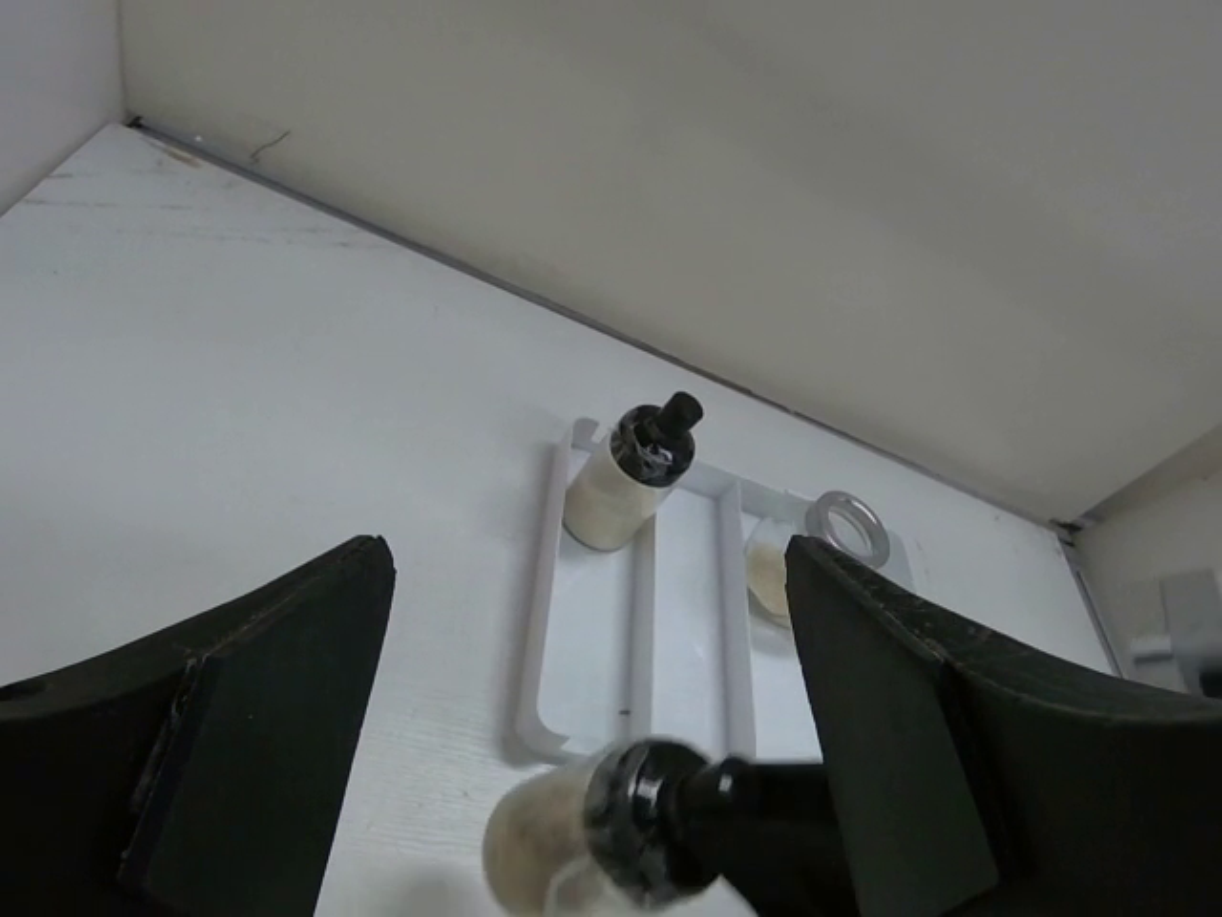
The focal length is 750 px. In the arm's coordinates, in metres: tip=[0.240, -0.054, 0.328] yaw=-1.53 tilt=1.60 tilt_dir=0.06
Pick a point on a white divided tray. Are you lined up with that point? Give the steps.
White divided tray: at (646, 644)
Spot straight below the gripper: (319, 887)
Offset right in the image ≈ 0.181 m
Offset up in the image ≈ 0.170 m
Image right, in the arm's axes = (cos(yaw), sin(yaw)) = (cos(-1.53), sin(-1.53)) = (0.041, -0.999)
Image up, in the arm's axes = (-sin(yaw), cos(yaw)) = (0.999, 0.041)
Move = offset right × image right + offset up × image up = 0.181 × (0.041, -0.999) + 0.170 × (0.999, 0.041) = (0.177, -0.174) m
Goal = tip + move = (0.240, -0.054) + (0.177, -0.174) = (0.417, -0.228) m
Distance to move = √(0.177² + (-0.174)²) = 0.248 m
Lined up (within 0.02 m)? 0.248 ≥ 0.02, so no
